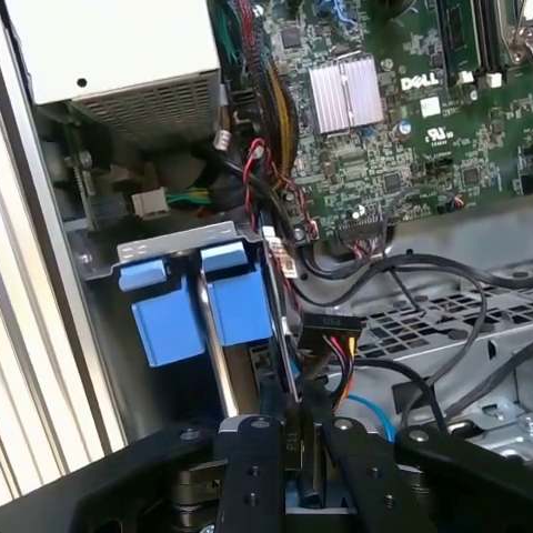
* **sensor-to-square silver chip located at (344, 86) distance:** 0.287 meters
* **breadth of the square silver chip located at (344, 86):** 0.045 meters
